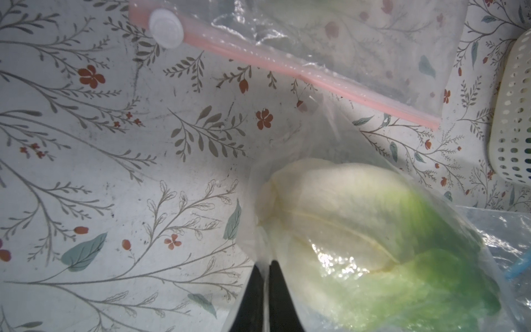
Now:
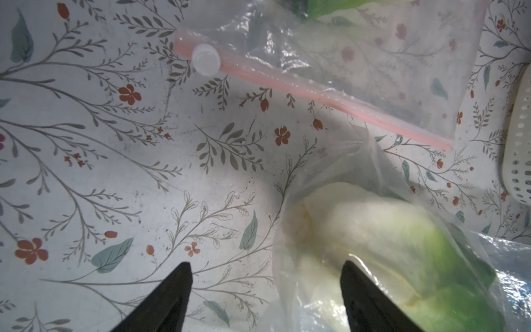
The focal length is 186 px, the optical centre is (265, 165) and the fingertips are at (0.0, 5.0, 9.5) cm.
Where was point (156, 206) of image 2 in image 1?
[130, 198]
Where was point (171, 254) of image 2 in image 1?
[149, 247]
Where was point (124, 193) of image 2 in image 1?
[93, 185]
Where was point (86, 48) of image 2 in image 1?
[35, 24]
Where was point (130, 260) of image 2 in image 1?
[104, 257]
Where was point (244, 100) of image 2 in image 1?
[221, 81]
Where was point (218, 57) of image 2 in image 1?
[179, 26]
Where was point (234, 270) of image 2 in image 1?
[219, 261]
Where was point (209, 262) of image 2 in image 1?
[191, 254]
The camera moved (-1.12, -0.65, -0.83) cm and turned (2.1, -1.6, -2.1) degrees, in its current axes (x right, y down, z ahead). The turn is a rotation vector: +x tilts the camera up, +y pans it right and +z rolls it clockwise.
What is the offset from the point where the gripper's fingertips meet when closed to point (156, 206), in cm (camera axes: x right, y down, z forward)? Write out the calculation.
Same point in image 1: (130, 198)
Lens distortion: small
Without the rotation = (130, 198) rotated by (-2.1, 1.6, 2.1) degrees = (136, 200)
Shift in x = 136 − 156 = -20 px
Pixels from centre = 136 − 265 = -129 px
Depth = (focal length × move right − pixels from centre × move ahead) ÷ shift = (186 × (-1.12) − (-129) × (-0.83)) ÷ (-20) = (-208.32 − 107.07) ÷ (-20) = -315.39 ÷ (-20) = 15.8 cm
Right of the camera ≈ -9.2 cm
Down from the camera ≈ 3.2 cm
Offset = (right, down, depth) − fingertips = (-9.2, 3.2, 15.8) − (0.0, 5.0, 9.5) = (-9.2, -1.8, 6.3) cm
Would the fingertips close on that exact spot? no
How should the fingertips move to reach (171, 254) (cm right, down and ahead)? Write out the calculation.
Same point in image 1: (149, 247)
Lens distortion: small
Without the rotation = (149, 247) rotated by (-2.1, 1.6, 2.1) degrees = (151, 250)
Shift in x = 151 − 171 = -20 px
Pixels from centre = 151 − 265 = -114 px
Depth = (focal length × move right − pixels from centre × move ahead) ÷ shift = (186 × (-1.12) − (-114) × (-0.83)) ÷ (-20) = (-208.32 − 94.62) ÷ (-20) = -302.94 ÷ (-20) = 15.1 cm
Right of the camera ≈ -7.6 cm
Down from the camera ≈ 6.8 cm
Offset = (right, down, depth) − fingertips = (-7.6, 6.8, 15.1) − (0.0, 5.0, 9.5) = (-7.6, 1.8, 5.6) cm
Would the fingertips close on that exact spot? no
